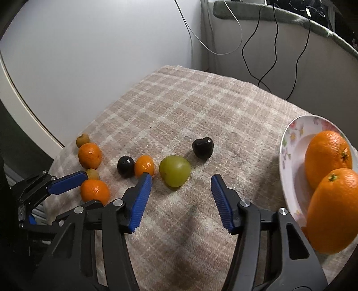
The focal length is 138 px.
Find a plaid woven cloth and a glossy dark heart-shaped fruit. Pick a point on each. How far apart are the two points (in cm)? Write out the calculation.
Plaid woven cloth: at (201, 107), depth: about 21.5 cm
Glossy dark heart-shaped fruit: at (203, 148), depth: about 15.2 cm
Gap in the image plane: about 6.2 cm
Depth gap = 21.5 - 15.2 = 6.3 cm
Distance = sqrt(gap in the image plane^2 + depth gap^2) = sqrt(6.2^2 + 6.3^2) = 8.8 cm
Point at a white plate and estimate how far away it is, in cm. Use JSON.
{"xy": [291, 161], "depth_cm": 11.4}
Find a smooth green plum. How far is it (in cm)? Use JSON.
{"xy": [175, 170], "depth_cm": 13.6}
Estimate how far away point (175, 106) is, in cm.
22.8
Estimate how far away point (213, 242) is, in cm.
10.2
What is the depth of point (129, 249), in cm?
10.5
